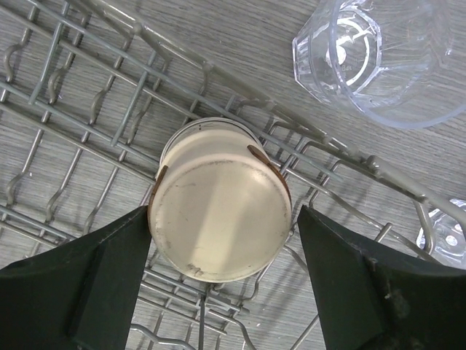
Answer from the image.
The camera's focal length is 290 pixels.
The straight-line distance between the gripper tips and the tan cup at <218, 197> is 1 inch.
